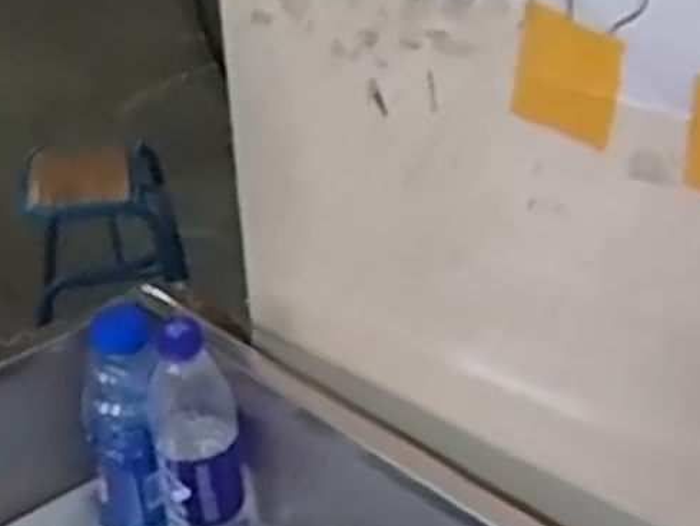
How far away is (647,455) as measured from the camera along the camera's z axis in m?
0.654

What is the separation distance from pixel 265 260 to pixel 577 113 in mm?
304

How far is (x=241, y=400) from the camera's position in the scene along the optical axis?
2.808ft

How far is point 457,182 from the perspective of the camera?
2.169 ft

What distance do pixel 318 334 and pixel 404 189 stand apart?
6.39 inches

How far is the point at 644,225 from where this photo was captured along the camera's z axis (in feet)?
1.952

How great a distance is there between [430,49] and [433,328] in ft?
0.629

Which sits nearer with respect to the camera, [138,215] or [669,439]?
[669,439]

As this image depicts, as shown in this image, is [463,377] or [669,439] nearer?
[669,439]

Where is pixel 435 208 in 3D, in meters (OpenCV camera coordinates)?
(0.052, -0.033, 0.685)

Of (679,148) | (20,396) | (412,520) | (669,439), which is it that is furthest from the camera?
(20,396)

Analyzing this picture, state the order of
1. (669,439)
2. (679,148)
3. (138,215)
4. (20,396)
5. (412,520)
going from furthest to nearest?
(138,215)
(20,396)
(412,520)
(669,439)
(679,148)

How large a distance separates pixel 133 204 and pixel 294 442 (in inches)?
52.91

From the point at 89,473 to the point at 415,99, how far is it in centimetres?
45.6

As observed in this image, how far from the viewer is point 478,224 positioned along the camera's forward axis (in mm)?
667

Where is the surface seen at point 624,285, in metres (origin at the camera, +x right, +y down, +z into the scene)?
(0.149, 0.012, 0.620)

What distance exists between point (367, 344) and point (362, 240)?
8.2cm

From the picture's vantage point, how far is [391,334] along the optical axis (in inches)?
30.18

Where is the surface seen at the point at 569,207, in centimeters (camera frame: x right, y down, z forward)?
(11.9, -3.0, 62.1)

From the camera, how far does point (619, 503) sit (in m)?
0.684

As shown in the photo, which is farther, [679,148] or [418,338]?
[418,338]

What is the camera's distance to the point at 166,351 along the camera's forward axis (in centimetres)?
79.3

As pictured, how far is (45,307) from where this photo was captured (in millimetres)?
2383
